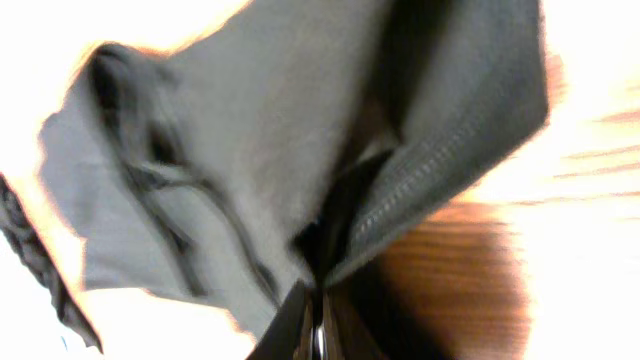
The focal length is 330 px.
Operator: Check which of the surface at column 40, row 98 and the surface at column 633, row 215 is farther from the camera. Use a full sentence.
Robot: Of the pair the surface at column 40, row 98 and the surface at column 633, row 215, the one farther out is the surface at column 40, row 98.
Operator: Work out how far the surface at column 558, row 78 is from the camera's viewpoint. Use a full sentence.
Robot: The distance from the camera to the surface at column 558, row 78 comes out to 11.6 cm.
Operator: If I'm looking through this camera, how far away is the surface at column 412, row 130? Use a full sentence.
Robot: The surface at column 412, row 130 lies at roughly 14.8 cm from the camera.
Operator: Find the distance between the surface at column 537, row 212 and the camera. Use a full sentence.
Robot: The picture puts the surface at column 537, row 212 at a depth of 13.3 cm.
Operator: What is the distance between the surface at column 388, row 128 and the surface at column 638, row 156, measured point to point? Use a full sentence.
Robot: Measured point to point, the surface at column 388, row 128 and the surface at column 638, row 156 are 8.9 cm apart.
